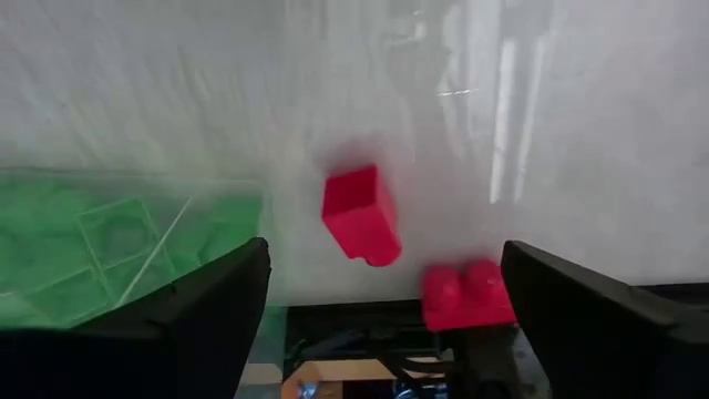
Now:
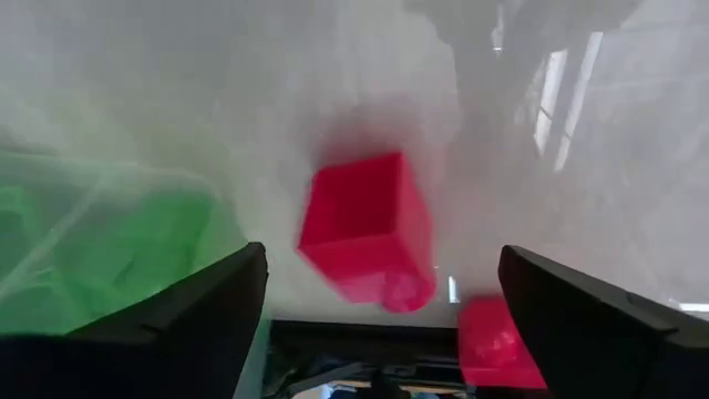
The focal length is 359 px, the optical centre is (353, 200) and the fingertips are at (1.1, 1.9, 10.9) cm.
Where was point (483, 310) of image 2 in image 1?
[437, 273]
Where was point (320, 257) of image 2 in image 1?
[332, 225]
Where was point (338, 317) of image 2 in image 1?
[335, 299]
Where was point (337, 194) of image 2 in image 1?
[340, 192]
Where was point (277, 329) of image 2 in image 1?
[291, 312]
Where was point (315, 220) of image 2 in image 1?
[328, 205]
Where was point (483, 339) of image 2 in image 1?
[436, 291]
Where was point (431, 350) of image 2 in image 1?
[405, 316]
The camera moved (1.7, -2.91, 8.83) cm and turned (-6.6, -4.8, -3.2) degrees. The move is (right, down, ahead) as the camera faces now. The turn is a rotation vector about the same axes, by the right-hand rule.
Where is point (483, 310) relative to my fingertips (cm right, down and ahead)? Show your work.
Same point in image 1: (437, 273)
Lens distortion: small
With the camera's turn undone = (437, 273) rotated by (6.6, 4.8, 3.2) degrees = (465, 237)
Shift in y = 237 − 310 = -73 px
Pixels from centre = 237 − 200 = 37 px
Depth = (focal length × move down − pixels from centre × move ahead) / shift = (359 × (-2.91) − 37 × 8.83) / (-73) = (-1044.69 − 326.71) / (-73) = -1371.4 / (-73) = 18.8 cm
Right of the camera = (x − centre x) × depth / focal length = (483 − 353) × 18.8 / 359 = 6.8 cm
Down from the camera = (y − centre y) × depth / focal length = (310 − 200) × 18.8 / 359 = 5.8 cm
From the fingertips = (right, down, depth) − fingertips = (6.8, 5.8, 18.8) − (1.1, 1.9, 10.9) = (5.7, 3.9, 7.9) cm
Between the fingers? no
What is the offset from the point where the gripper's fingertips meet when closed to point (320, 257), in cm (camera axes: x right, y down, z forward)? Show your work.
Same point in image 1: (332, 225)
Lens distortion: small
With the camera's turn undone = (332, 225) rotated by (6.6, 4.8, 3.2) degrees = (362, 183)
Shift in y = 183 − 257 = -74 px
Pixels from centre = 183 − 200 = -17 px
Depth = (focal length × move down − pixels from centre × move ahead) / shift = (359 × (-2.91) − (-17) × 8.83) / (-74) = (-1044.69 − (-150.11)) / (-74) = -894.58 / (-74) = 12.1 cm
Right of the camera = (x − centre x) × depth / focal length = (320 − 353) × 12.1 / 359 = -1.1 cm
Down from the camera = (y − centre y) × depth / focal length = (257 − 200) × 12.1 / 359 = 1.9 cm
From the fingertips = (right, down, depth) − fingertips = (-1.1, 1.9, 12.1) − (1.1, 1.9, 10.9) = (-2.2, 0.0, 1.2) cm
Between the fingers? maybe
